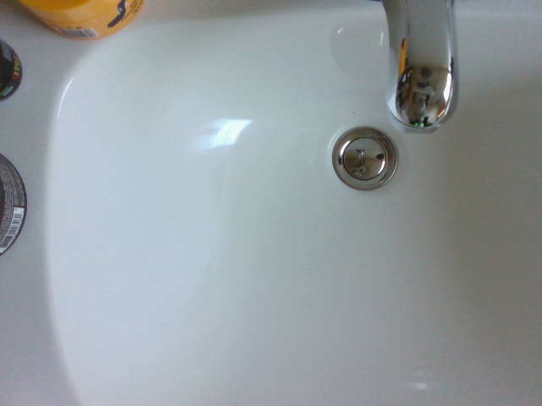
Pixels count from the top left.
**Question:** Give the depth of the spot at pixel x=468, y=123 relative to the camera. [inches]
**Answer:** 13.8 inches

**Question:** How far from the camera would you say the spot at pixel x=37, y=79 is, in inches?
**Answer:** 13.6 inches

**Question:** Compute the norm of the vector from the spot at pixel x=72, y=150 to the spot at pixel x=260, y=148. [inches]
**Answer:** 4.9 inches

